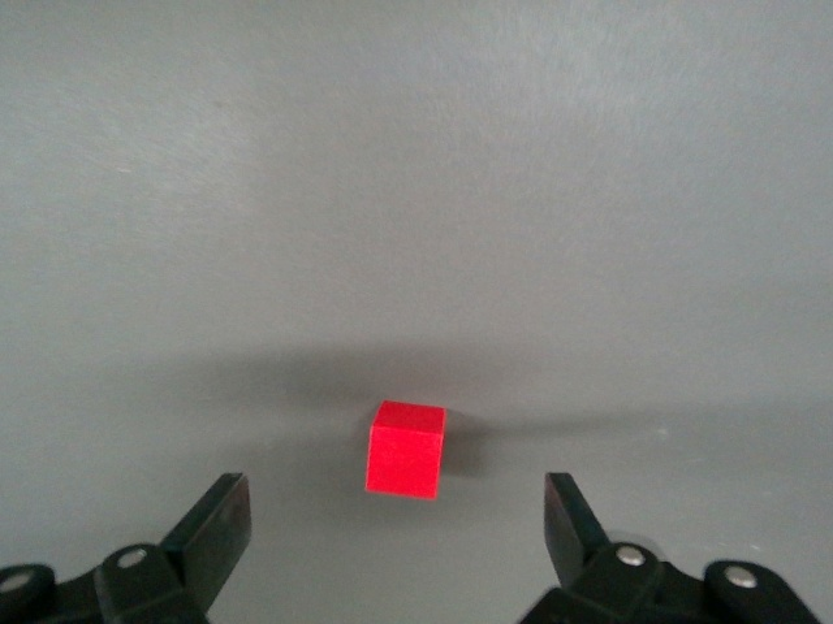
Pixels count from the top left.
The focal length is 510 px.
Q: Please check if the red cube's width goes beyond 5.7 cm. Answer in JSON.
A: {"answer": false}
